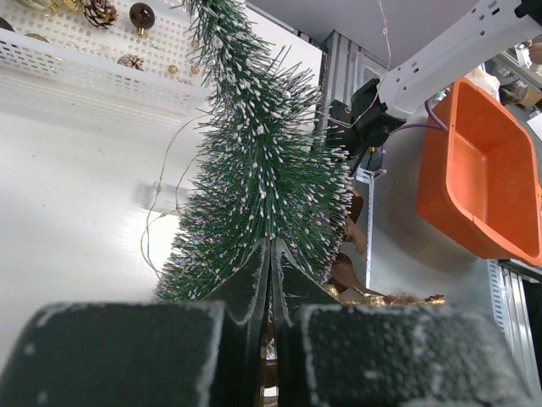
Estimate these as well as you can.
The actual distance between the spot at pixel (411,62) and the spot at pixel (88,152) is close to 465 millimetres.
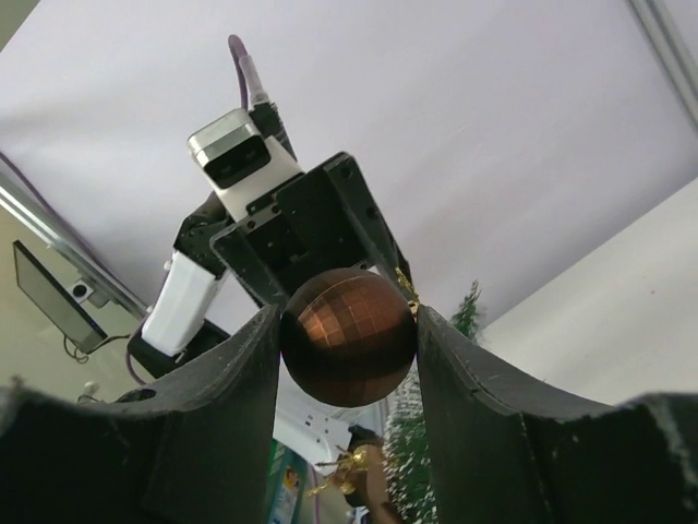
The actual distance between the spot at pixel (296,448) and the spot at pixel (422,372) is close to 526 millimetres.
